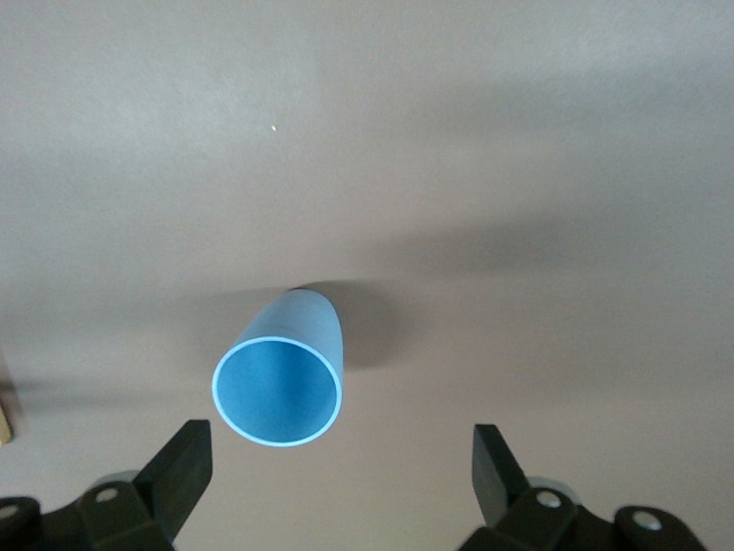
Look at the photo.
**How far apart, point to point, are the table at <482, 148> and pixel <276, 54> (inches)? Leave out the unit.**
6.0

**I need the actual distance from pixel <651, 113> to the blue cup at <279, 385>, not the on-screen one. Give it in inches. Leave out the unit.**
12.8

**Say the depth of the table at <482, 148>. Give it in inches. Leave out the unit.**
12.3

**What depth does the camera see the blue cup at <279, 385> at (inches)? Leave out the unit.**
13.0

